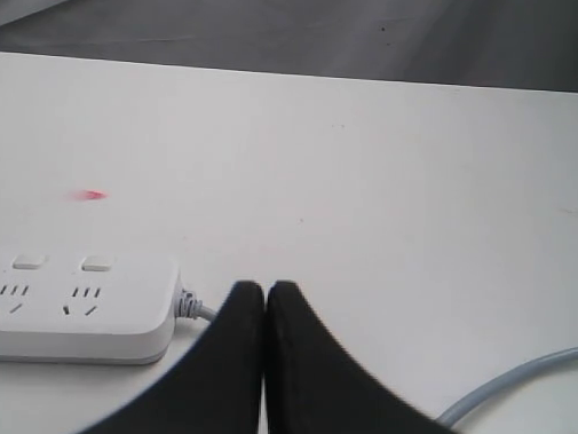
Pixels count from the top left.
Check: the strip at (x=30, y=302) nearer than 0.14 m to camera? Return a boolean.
false
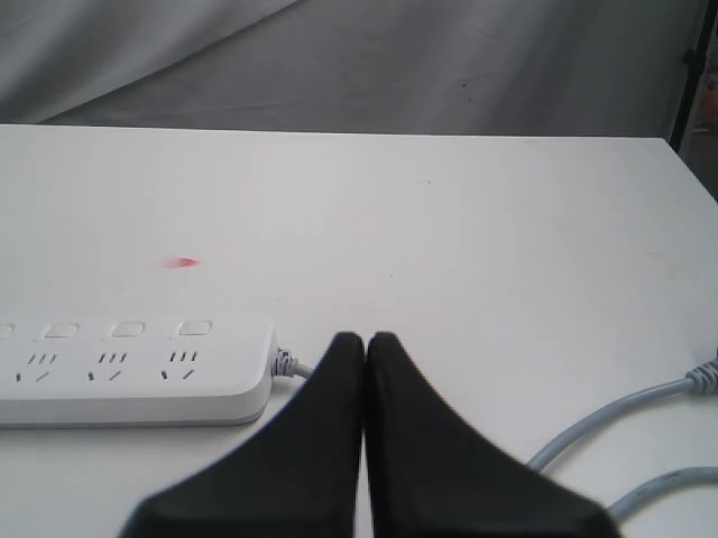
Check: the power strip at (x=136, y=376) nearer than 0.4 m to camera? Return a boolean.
true
